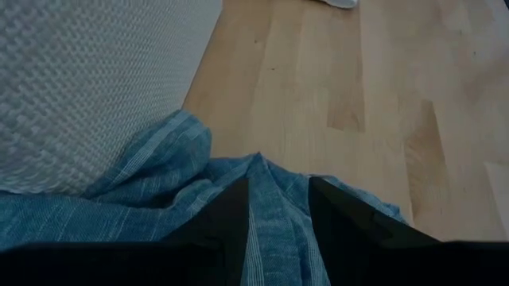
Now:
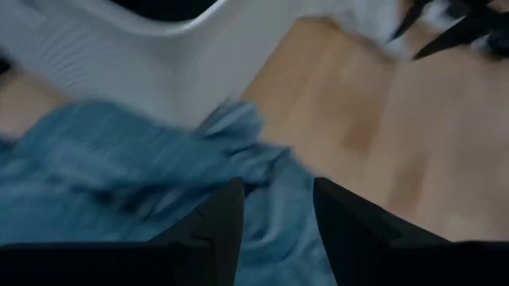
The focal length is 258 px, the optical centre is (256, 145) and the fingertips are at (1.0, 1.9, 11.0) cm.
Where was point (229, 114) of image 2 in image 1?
[155, 133]
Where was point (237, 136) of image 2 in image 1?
[174, 164]
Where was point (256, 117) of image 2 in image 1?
[199, 123]
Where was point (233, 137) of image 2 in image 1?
[167, 170]
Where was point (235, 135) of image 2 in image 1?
[169, 165]
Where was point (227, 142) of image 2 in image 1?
[156, 183]
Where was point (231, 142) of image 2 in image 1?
[165, 179]
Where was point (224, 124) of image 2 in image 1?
[147, 153]
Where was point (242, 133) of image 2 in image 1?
[183, 153]
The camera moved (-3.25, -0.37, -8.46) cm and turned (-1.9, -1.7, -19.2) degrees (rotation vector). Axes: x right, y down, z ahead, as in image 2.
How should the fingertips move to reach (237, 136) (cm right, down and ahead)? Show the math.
In image 1: (174, 164)
Lens distortion: small
Corrected for the turn = (174, 164) rotated by (1.9, 1.7, 19.2) degrees = (182, 129)
Disparity in x = 182 - 237 = -55 px
Pixels from centre = 182 - 256 = -74 px
Depth = (focal length * move right - pixels from centre * move ahead) / disparity = (258 * (-3.25) - (-74) * (-8.46)) / (-55) = (-838.5 - 626.04) / (-55) = -1464.54 / (-55) = 26.6 cm
Right of the camera = (x - centre x) * depth / focal length = (237 - 256) * 26.6 / 258 = -2.0 cm
Down from the camera = (y - centre y) * depth / focal length = (136 - 145) * 26.6 / 258 = -0.9 cm
From the fingertips = (right, down, depth) - fingertips = (-2.0, -0.9, 26.6) - (1.0, 1.9, 11.0) = (-3.0, -2.8, 15.6) cm
Would closing now pinch that exact spot? no
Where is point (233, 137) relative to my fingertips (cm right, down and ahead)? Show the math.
In image 1: (167, 170)
Lens distortion: small
Corrected for the turn = (167, 170) rotated by (1.9, 1.7, 19.2) degrees = (174, 132)
Disparity in x = 174 - 233 = -59 px
Pixels from centre = 174 - 256 = -82 px
Depth = (focal length * move right - pixels from centre * move ahead) / disparity = (258 * (-3.25) - (-82) * (-8.46)) / (-59) = (-838.5 - 693.72) / (-59) = -1532.22 / (-59) = 26.0 cm
Right of the camera = (x - centre x) * depth / focal length = (233 - 256) * 26.0 / 258 = -2.3 cm
Down from the camera = (y - centre y) * depth / focal length = (137 - 145) * 26.0 / 258 = -0.8 cm
From the fingertips = (right, down, depth) - fingertips = (-2.3, -0.8, 26.0) - (1.0, 1.9, 11.0) = (-3.3, -2.7, 15.0) cm
Would closing now pinch that exact spot? no
